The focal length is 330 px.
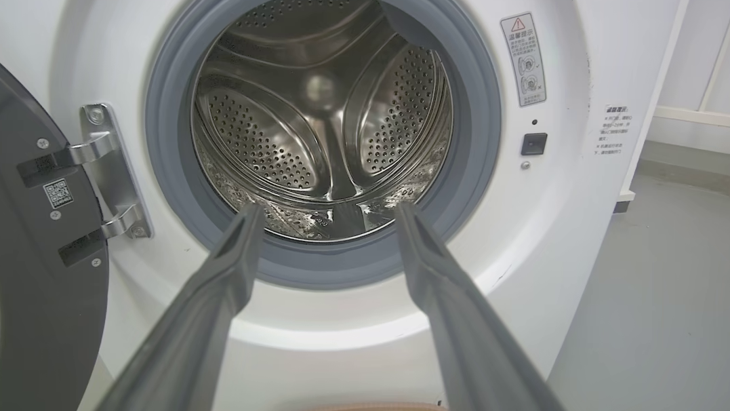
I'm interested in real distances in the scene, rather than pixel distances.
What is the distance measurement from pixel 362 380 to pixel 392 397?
0.061m

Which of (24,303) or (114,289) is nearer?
(24,303)

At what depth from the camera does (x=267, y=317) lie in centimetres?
42.4

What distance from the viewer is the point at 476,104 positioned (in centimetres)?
32.3

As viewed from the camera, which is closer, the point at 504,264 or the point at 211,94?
the point at 504,264

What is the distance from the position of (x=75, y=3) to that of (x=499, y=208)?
43.7cm

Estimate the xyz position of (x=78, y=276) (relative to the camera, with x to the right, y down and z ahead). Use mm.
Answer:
(-254, 64, 274)

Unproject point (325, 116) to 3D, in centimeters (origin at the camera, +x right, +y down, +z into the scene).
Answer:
(-9.1, -20.2, 74.8)

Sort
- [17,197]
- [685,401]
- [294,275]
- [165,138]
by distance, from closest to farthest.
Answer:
[17,197]
[165,138]
[294,275]
[685,401]

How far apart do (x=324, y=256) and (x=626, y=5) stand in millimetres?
392

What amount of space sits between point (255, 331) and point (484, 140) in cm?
35.3

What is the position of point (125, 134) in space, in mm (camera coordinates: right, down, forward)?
(-229, -68, 297)

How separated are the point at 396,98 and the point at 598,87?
1.604ft

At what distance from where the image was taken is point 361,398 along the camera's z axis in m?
0.494

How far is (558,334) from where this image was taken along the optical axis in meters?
0.469

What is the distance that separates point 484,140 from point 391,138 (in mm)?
473

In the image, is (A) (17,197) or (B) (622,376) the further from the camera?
(B) (622,376)

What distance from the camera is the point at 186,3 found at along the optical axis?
0.832 ft

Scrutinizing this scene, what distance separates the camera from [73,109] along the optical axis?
0.273 m

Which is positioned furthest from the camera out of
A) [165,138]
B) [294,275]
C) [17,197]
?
[294,275]

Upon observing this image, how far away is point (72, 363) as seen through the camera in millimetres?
282

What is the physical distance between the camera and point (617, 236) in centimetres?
104.3

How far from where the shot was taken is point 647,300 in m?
0.819
